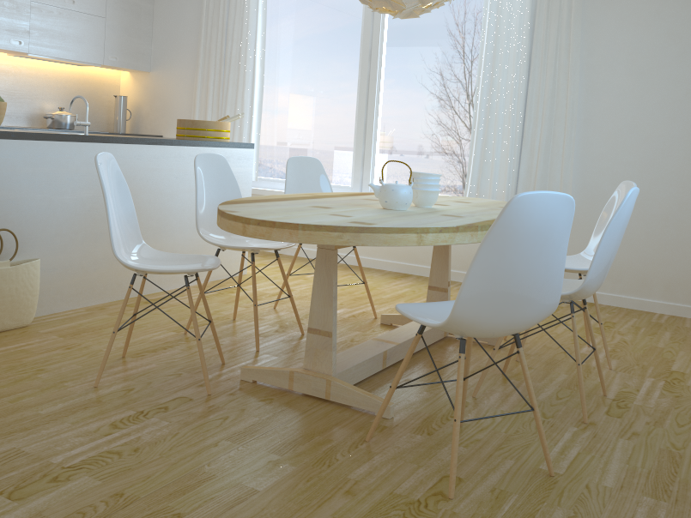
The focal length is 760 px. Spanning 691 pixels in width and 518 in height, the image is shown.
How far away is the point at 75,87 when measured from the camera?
683 centimetres

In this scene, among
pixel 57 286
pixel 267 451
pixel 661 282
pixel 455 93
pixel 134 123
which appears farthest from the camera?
pixel 134 123

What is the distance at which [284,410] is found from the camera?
9.40 feet

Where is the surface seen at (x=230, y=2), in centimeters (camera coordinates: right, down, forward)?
(-101, -226, 648)

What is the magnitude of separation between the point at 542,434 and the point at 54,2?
5.36m

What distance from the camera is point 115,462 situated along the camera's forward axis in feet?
7.62

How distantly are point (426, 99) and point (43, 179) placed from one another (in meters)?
3.14

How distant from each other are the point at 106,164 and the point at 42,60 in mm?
3906

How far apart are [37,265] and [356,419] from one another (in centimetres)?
188

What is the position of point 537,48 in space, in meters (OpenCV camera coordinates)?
(1.36, -1.48, 5.30)

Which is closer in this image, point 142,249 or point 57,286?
point 142,249

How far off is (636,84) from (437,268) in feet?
7.07

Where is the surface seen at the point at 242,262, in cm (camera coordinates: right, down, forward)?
(-54, 2, 400)

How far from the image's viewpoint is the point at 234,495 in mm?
2183

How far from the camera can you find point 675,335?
180 inches

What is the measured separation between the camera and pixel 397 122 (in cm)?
604

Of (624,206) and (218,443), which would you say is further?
(624,206)

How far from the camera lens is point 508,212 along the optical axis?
7.01ft

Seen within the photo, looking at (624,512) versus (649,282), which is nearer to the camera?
(624,512)

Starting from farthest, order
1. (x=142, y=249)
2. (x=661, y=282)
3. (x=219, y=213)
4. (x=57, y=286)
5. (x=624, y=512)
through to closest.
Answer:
(x=661, y=282)
(x=57, y=286)
(x=142, y=249)
(x=219, y=213)
(x=624, y=512)

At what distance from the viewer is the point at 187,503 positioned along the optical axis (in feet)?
6.93

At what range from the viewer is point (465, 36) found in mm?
5699

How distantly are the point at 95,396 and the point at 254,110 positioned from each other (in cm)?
406
